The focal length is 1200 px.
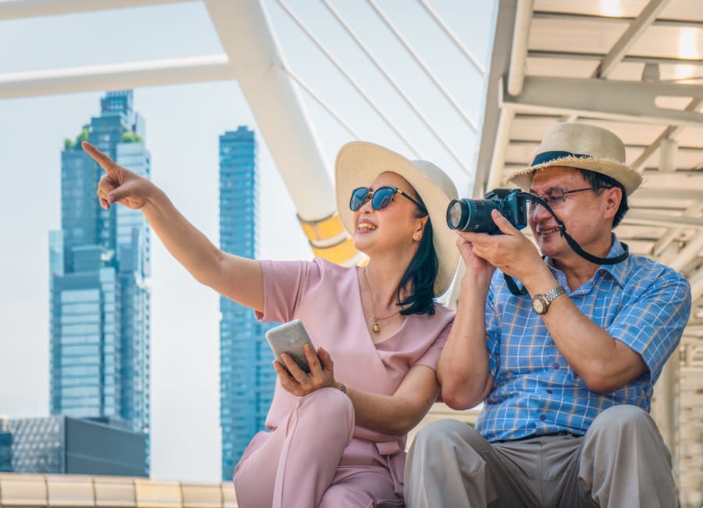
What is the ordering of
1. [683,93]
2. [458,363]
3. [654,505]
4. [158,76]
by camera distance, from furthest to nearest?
1. [158,76]
2. [683,93]
3. [458,363]
4. [654,505]

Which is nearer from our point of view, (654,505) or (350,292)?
(654,505)

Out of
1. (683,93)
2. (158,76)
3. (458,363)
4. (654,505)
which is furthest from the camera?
(158,76)

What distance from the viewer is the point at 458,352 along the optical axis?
3.12 meters

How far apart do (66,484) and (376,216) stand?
7.84 feet

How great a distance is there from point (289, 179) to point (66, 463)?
4428 centimetres

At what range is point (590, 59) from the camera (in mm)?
7867

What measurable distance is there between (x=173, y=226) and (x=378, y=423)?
0.72m

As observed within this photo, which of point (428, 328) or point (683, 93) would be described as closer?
point (428, 328)

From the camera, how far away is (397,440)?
319cm

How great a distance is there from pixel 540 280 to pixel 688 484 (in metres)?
19.7

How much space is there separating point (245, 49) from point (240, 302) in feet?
19.1

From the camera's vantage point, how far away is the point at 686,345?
19125mm

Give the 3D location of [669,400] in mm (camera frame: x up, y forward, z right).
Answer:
(-2055, 16891, 4454)

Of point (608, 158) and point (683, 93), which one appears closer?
point (608, 158)

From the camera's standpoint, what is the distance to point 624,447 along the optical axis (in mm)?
2646

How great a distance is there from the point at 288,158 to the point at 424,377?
22.9 ft

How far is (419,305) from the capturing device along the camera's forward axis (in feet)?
11.1

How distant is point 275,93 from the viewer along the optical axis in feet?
30.7

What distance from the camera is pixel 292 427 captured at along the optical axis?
9.20ft

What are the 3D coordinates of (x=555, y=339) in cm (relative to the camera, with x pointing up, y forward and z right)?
(-21, 295, 50)

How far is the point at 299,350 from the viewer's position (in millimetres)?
2787

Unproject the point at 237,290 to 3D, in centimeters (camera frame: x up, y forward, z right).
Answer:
(-10, 323, -31)
